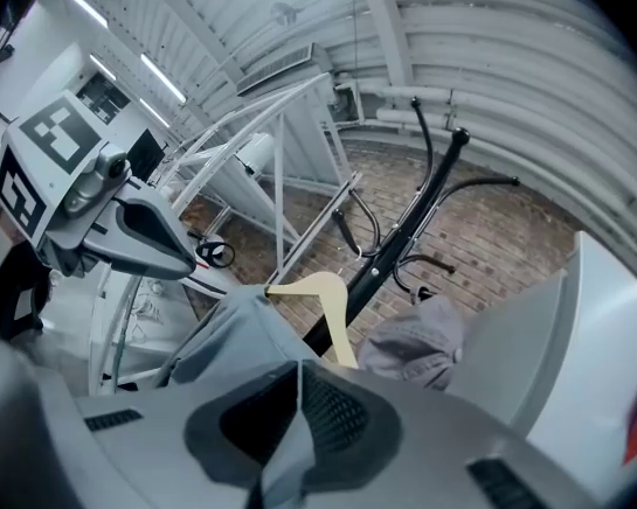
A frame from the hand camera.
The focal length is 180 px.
> What distance is the spot at pixel column 316, row 248 from the camera at? In cm, please. Roughly is fine.
103 cm
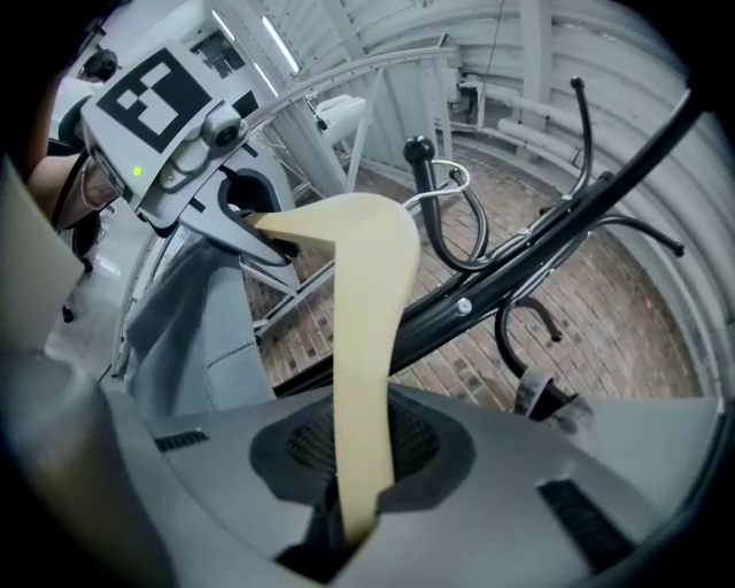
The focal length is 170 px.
> What distance is the spot at pixel column 316, row 190 from the camera at? In cm, please. Roughly is fine.
116 cm
